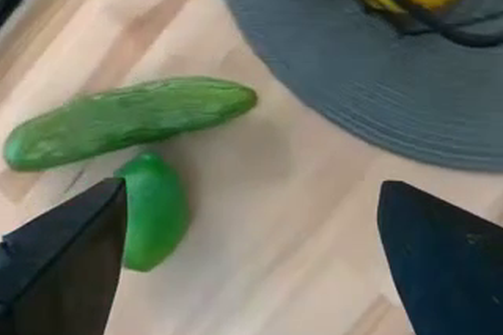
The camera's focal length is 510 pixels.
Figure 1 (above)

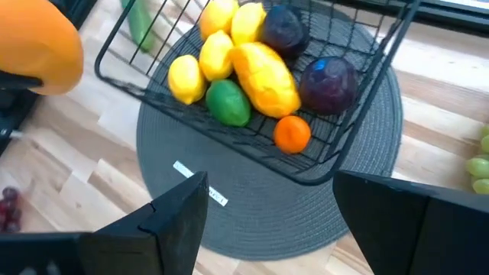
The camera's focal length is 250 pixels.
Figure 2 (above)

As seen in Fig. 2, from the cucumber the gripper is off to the right.
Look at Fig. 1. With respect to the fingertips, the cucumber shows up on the left side of the frame.
